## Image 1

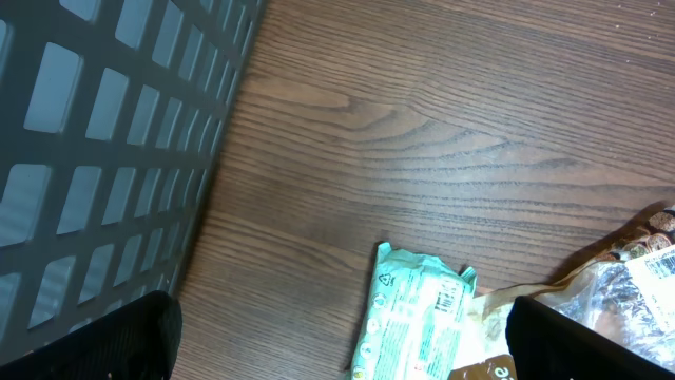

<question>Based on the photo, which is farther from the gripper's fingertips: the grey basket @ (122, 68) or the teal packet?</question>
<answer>The teal packet.</answer>
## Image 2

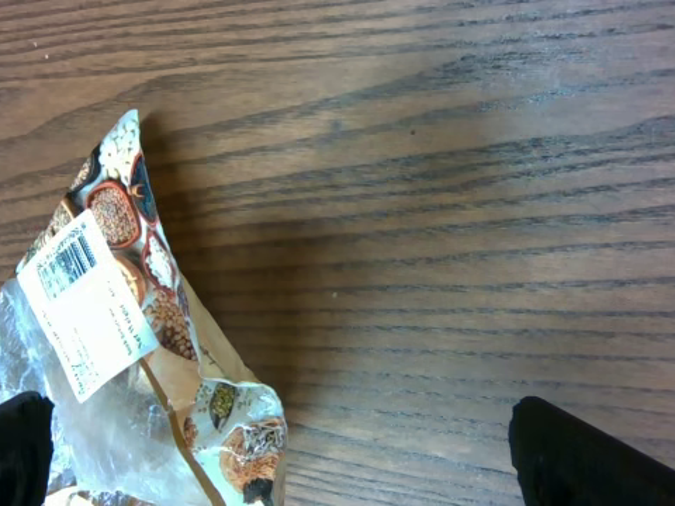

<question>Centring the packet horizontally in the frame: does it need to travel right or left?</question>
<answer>Right.</answer>
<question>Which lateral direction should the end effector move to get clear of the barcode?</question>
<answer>Right.</answer>
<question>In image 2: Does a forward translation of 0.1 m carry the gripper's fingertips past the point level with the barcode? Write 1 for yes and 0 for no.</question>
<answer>1</answer>
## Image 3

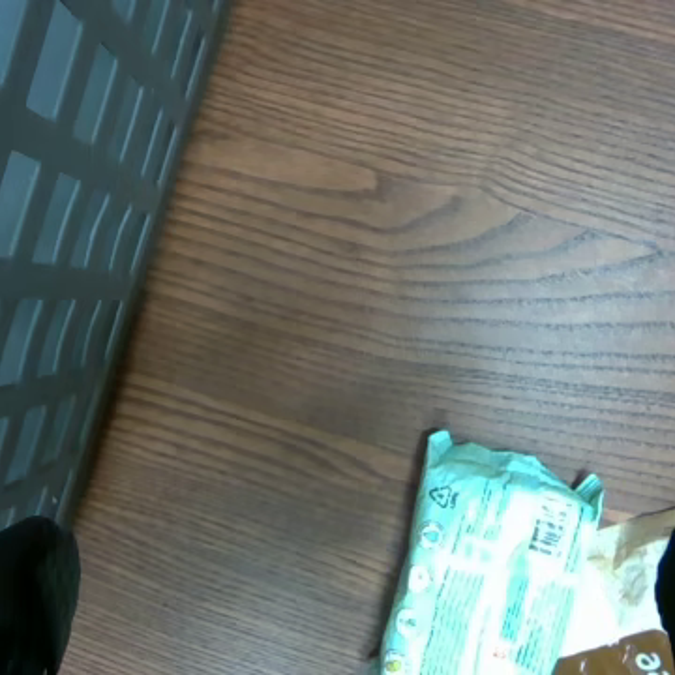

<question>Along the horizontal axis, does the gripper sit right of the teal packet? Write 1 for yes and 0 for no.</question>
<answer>0</answer>
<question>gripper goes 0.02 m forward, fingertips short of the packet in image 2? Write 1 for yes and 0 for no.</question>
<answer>1</answer>
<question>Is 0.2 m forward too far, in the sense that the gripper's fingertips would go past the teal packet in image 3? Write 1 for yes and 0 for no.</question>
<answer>1</answer>
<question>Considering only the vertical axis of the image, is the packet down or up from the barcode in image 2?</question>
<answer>Down.</answer>
